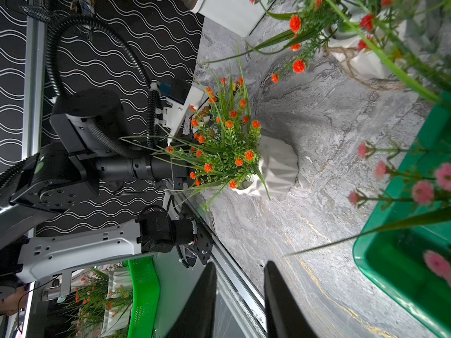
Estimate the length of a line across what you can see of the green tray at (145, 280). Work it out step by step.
Real span ~ 8.4 cm
Edge pixels: (133, 297), (158, 297)
Span in pixels = 158 - 133 = 25 px
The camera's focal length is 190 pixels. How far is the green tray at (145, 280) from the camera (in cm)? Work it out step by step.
Distance = focal length * real span / span in pixels = 190 * 8.4 / 25 = 63.8 cm
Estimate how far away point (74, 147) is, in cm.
23.8
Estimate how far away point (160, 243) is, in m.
0.44
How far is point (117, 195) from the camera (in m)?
0.64
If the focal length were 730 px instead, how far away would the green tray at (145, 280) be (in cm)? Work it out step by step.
Distance = focal length * real span / span in pixels = 730 * 8.4 / 25 = 245.3 cm
